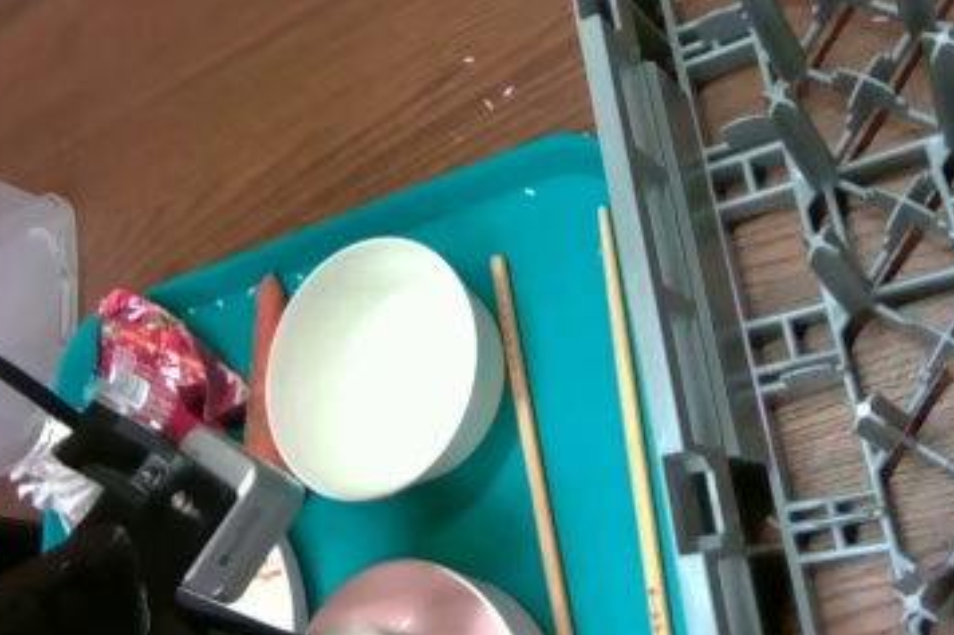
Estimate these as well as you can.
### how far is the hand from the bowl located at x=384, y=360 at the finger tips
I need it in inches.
Something like 12.3 inches.

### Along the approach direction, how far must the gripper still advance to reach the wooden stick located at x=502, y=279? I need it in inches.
Estimated 12.0 inches.

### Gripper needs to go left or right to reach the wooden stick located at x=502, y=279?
That's left.

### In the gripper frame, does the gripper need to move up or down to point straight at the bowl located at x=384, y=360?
You'd move down.

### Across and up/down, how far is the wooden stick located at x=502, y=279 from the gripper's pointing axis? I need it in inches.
Shift 1.0 inches left and 4.4 inches down.

